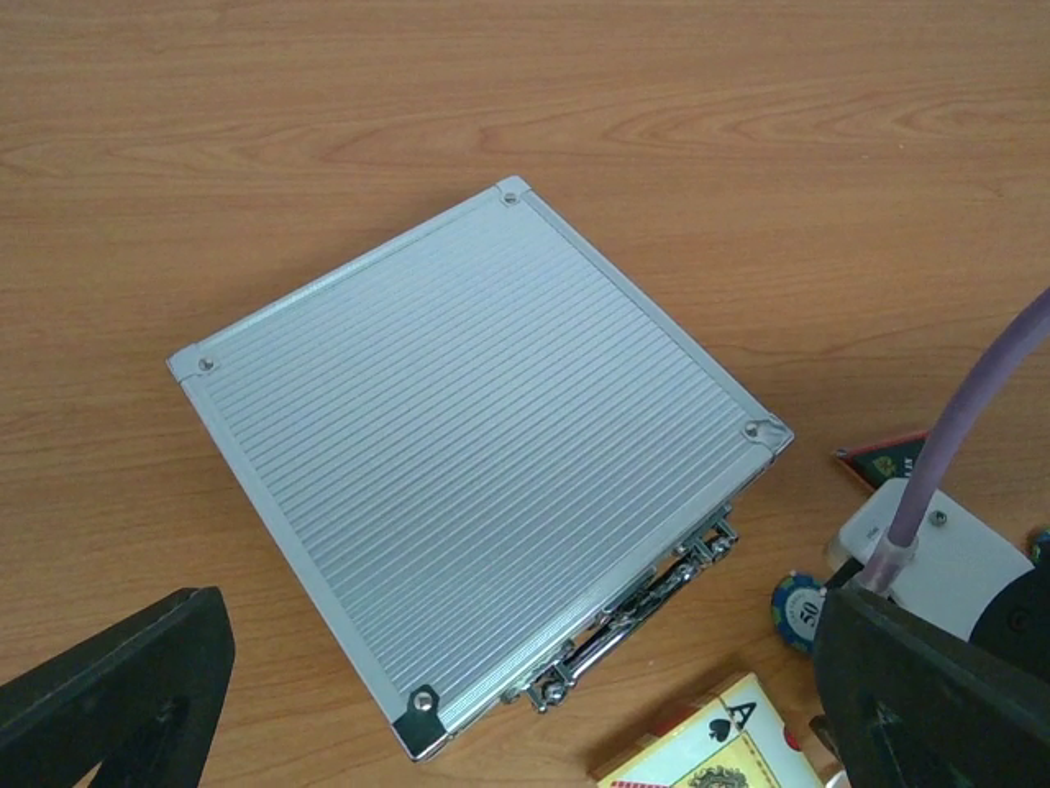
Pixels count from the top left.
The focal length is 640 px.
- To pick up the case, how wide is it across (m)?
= 0.200
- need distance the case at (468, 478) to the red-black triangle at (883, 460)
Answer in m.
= 0.261
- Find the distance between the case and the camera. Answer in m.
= 0.267
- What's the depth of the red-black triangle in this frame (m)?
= 0.376
